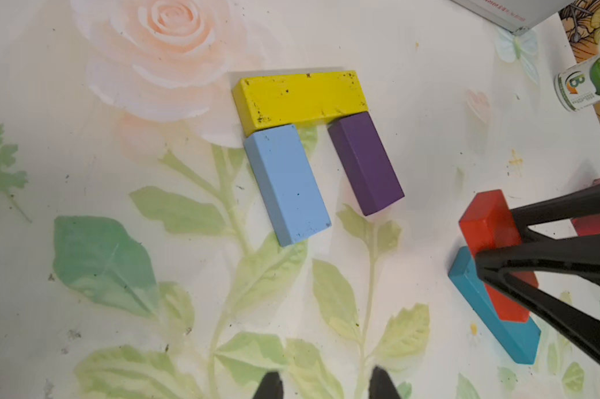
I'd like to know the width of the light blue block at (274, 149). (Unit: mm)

31 mm.

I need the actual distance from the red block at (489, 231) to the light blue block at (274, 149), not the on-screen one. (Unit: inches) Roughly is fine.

5 in.

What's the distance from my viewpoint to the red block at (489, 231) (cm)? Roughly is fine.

20 cm.

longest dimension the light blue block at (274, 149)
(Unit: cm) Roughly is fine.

6 cm.

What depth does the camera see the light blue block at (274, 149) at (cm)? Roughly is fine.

22 cm.

